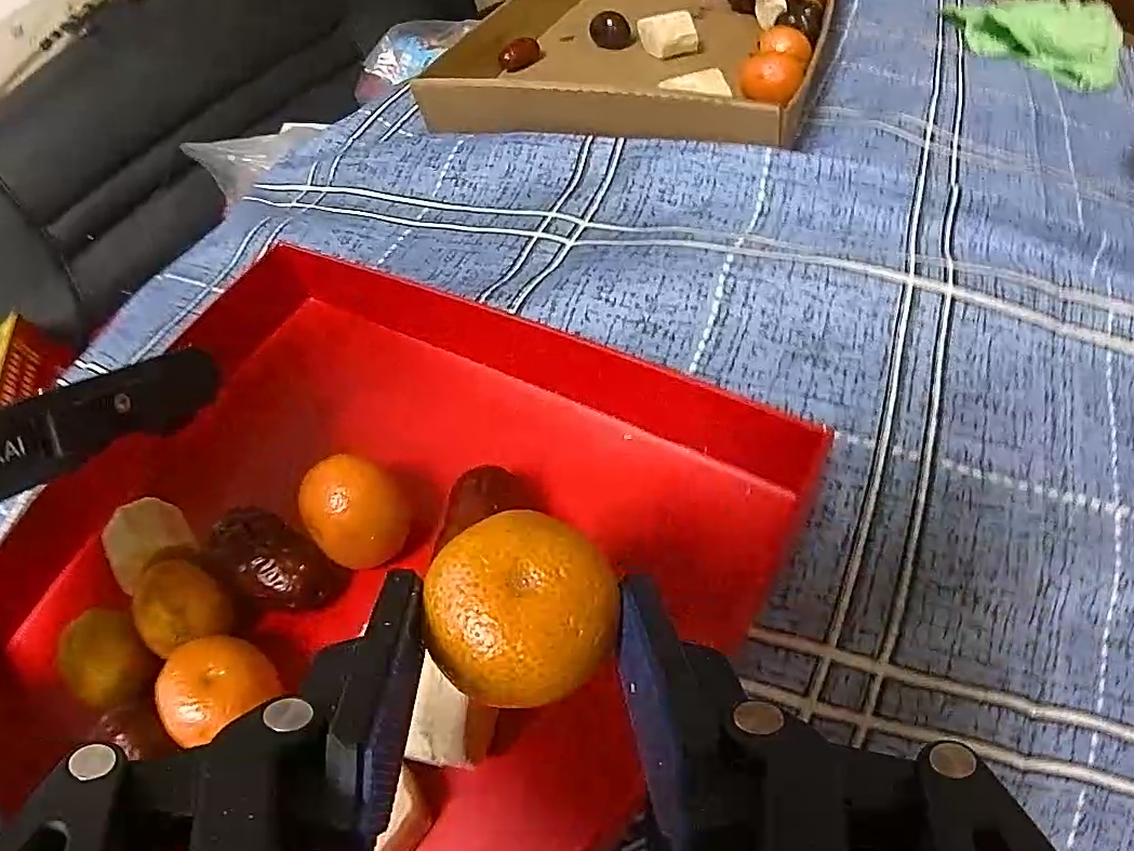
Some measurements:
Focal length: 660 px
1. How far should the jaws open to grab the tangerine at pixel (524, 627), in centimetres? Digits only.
3.3
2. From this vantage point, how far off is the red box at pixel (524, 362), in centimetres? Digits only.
21.9
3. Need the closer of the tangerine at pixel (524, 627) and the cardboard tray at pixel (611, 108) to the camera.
tangerine
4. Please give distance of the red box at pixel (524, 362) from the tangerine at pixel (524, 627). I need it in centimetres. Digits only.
12.9
